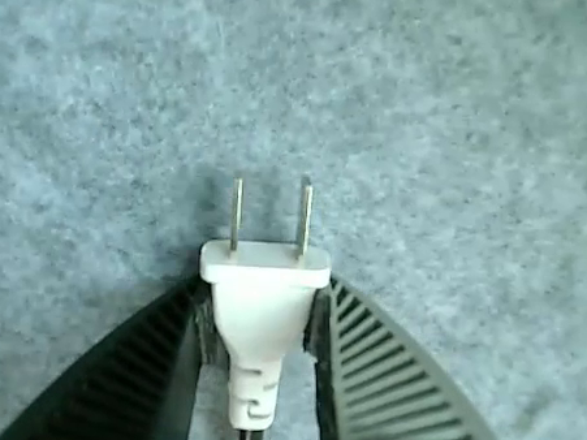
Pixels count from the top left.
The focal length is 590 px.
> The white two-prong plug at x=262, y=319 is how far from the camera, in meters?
Roughly 0.12 m
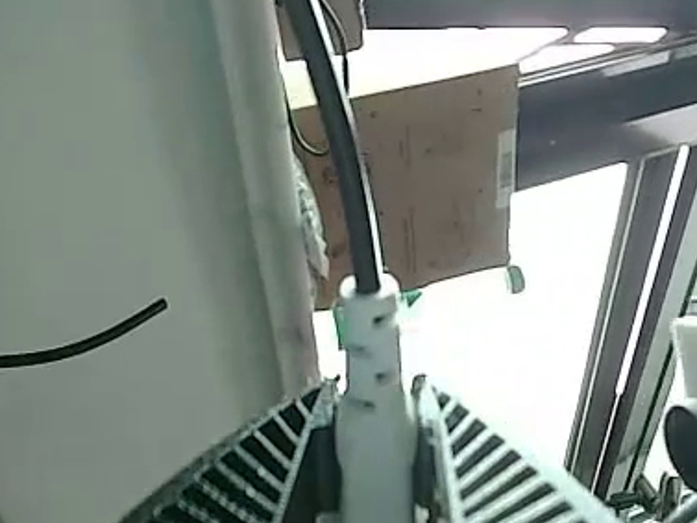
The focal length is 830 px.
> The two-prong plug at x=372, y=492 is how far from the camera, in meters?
Roughly 0.12 m
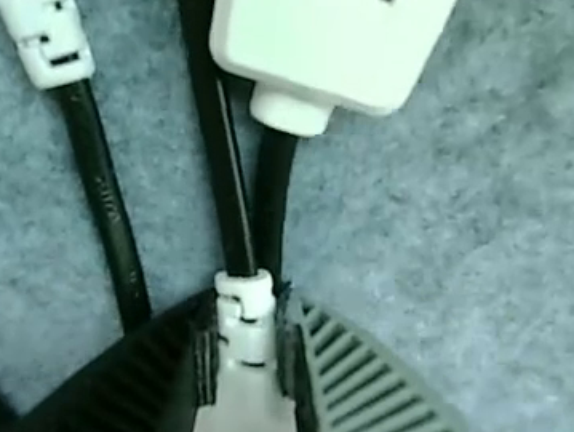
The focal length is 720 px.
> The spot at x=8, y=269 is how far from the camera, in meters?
Roughly 0.12 m
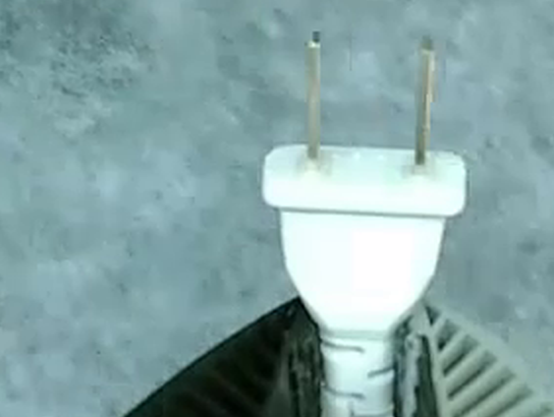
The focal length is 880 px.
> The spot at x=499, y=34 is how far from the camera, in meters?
Roughly 0.15 m
